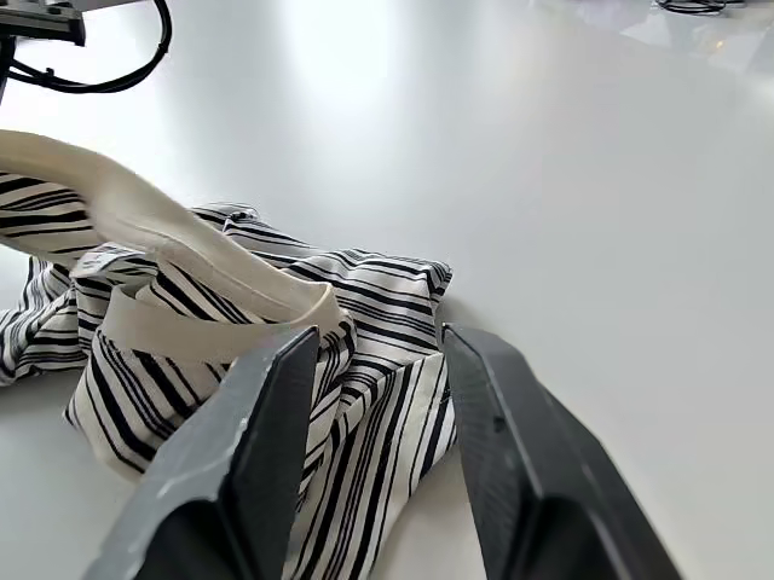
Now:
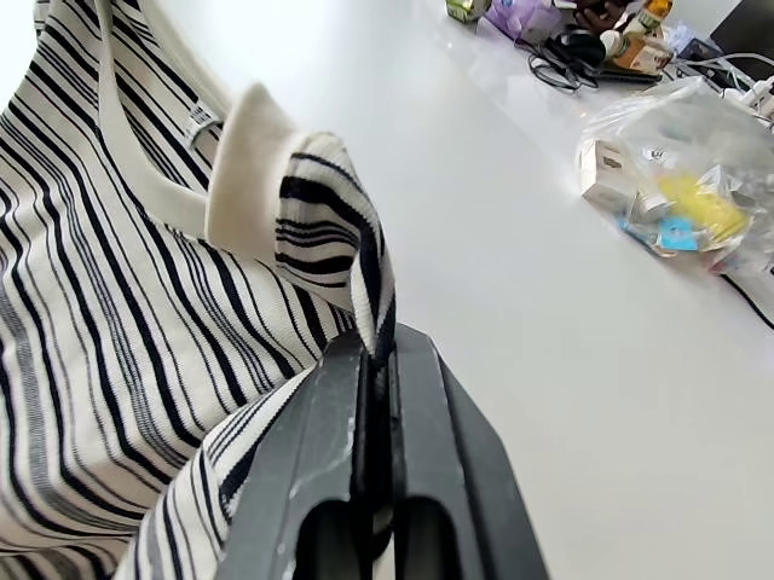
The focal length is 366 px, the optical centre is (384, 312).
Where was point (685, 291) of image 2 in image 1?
out of view
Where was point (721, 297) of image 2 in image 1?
out of view
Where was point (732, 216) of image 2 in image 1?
out of view
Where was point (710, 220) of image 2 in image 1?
out of view
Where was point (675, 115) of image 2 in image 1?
out of view
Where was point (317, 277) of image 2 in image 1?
moved
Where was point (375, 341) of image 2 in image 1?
moved
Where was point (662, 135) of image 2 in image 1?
out of view
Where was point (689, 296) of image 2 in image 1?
out of view
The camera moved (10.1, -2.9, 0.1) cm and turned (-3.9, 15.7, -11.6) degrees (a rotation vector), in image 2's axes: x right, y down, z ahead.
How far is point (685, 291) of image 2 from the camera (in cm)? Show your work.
Same point in image 1: out of view, so can't triangulate
Estimated depth ~ 42.2 cm
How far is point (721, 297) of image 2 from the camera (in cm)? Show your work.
Same point in image 1: out of view, so can't triangulate
Estimated depth ~ 44.0 cm
